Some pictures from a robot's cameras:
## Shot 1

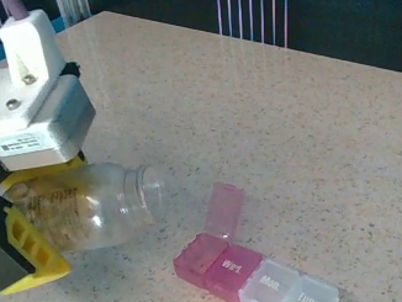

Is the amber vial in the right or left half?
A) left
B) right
A)
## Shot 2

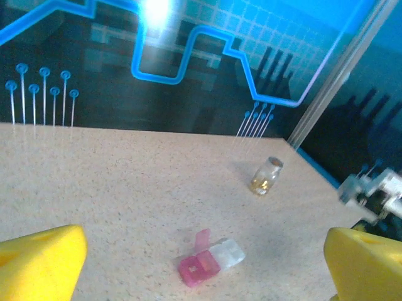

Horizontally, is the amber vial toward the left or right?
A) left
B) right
B)
